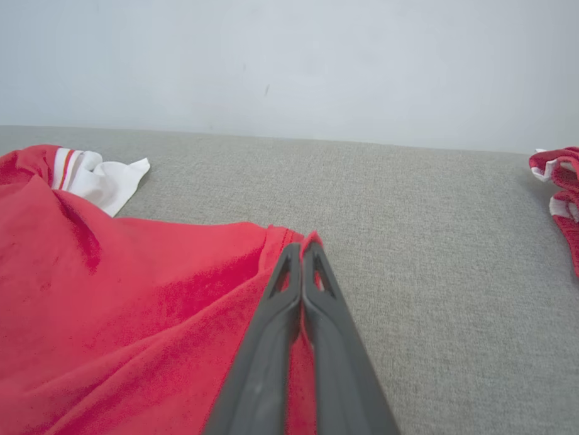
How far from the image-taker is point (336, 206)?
0.849 ft

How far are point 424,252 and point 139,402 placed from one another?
18.9 cm

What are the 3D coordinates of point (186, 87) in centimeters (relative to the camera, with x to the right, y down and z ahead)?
(-17.8, -22.5, 56.4)

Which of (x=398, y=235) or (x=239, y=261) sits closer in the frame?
(x=239, y=261)

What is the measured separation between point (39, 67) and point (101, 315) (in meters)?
0.656

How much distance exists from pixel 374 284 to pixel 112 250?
168mm

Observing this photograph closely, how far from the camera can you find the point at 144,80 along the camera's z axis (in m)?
0.575

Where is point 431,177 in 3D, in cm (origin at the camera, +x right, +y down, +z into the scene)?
(13.7, -3.9, 29.2)

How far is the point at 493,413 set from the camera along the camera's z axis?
0.436 ft

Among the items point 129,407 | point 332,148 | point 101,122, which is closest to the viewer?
point 129,407

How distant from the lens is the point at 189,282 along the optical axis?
0.579 feet

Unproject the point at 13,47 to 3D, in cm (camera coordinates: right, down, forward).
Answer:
(-50.2, -30.9, 59.4)

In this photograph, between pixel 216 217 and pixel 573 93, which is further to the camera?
pixel 573 93

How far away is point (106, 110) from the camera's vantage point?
24.82 inches

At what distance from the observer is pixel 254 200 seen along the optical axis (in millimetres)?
271

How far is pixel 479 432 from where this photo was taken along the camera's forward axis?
0.419 feet

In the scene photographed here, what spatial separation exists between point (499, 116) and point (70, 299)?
571 mm

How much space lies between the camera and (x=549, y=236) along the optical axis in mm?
220

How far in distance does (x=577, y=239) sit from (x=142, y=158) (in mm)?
405

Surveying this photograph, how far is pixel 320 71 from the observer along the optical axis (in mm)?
493

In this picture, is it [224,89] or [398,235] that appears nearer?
[398,235]

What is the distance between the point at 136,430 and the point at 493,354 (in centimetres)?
18.0

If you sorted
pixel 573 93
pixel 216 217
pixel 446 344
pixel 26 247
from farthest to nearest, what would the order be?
pixel 573 93 > pixel 216 217 > pixel 26 247 > pixel 446 344
